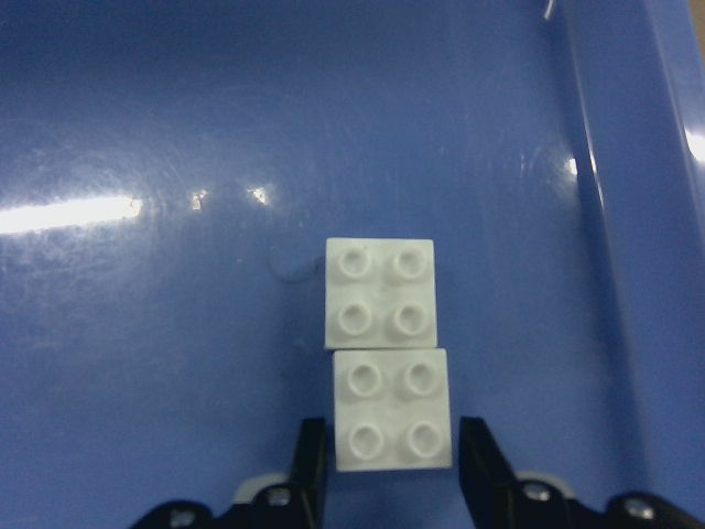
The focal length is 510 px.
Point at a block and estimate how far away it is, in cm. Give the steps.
Position in the image: (392, 413)
Opposite edges: (391, 349), (393, 468)
Apparent size = √((393 - 391)² + (468 - 349)²) = 119 px
Physical size ≈ 3.1 cm
Depth = focal length × physical size / apparent size = 510 × 3.1 / 119 = 13.3 cm
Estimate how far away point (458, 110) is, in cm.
18.2
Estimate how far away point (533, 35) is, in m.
0.190
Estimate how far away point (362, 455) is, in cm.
13.4
